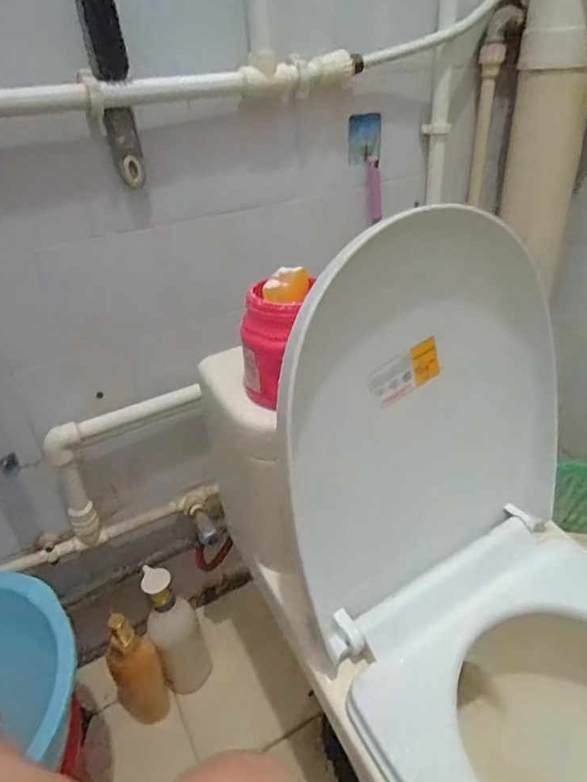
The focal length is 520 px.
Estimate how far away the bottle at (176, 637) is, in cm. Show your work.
Edge pixels: (145, 564), (189, 694)
Physical size ~ 22.4 cm
Apparent size = sqrt((189 - 145)**2 + (694 - 564)**2) = 137 px
Distance from the camera = focal length * physical size / apparent size = 520 * 22.4 / 137 = 85.0 cm
